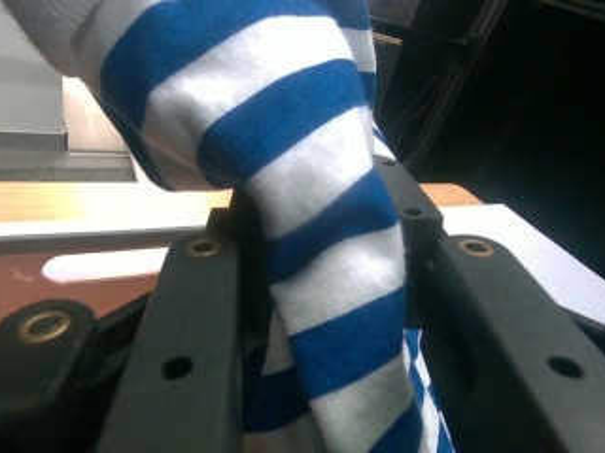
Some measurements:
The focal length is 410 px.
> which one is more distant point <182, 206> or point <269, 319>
point <182, 206>
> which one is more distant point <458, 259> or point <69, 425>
point <458, 259>
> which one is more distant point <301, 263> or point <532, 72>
point <532, 72>
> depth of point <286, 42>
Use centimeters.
about 7.1 cm
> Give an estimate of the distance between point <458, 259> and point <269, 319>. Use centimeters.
about 4.0 cm
